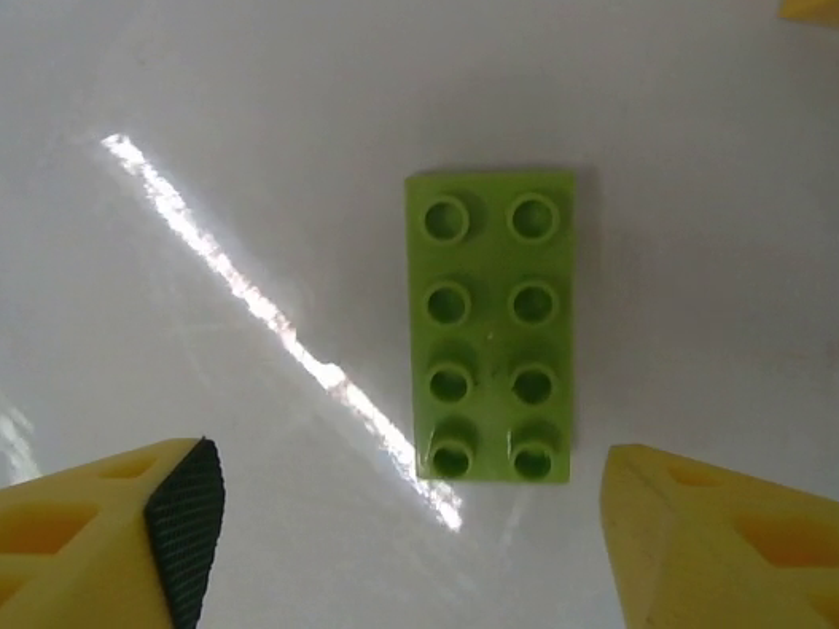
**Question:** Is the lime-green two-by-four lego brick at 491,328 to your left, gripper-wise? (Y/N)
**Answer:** N

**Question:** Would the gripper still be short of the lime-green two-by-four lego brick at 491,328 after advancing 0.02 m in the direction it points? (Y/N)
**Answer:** Y

